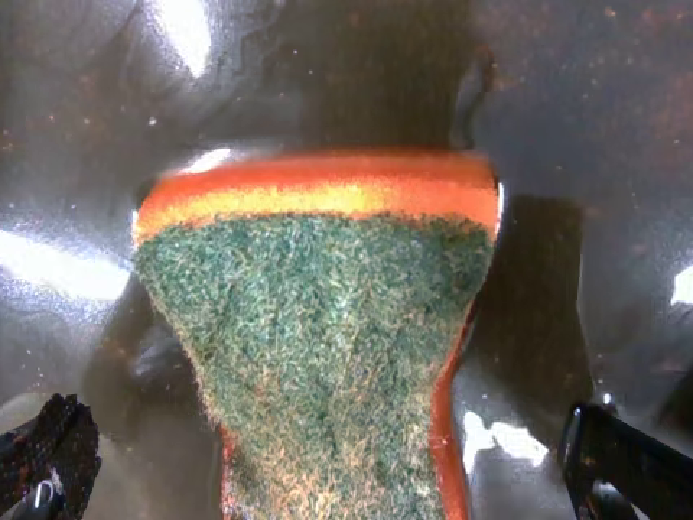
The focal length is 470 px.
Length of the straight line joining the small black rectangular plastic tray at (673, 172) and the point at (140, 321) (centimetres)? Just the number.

10.6

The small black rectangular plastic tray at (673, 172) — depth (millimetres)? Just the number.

83

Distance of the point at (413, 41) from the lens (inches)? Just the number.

3.0

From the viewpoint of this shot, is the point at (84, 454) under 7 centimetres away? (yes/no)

no

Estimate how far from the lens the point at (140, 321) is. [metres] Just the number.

0.099

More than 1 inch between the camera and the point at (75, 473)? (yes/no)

yes

